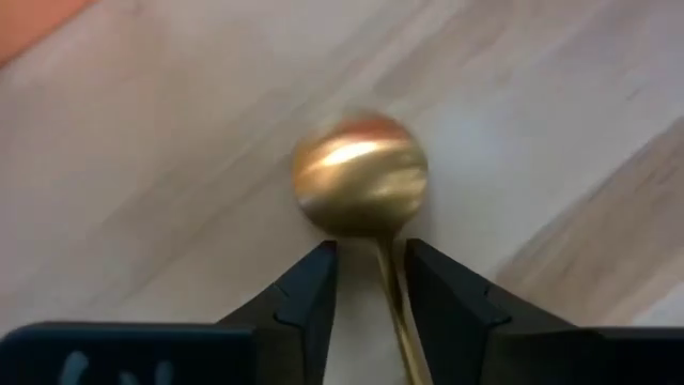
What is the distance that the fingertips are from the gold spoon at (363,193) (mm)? 23 millimeters
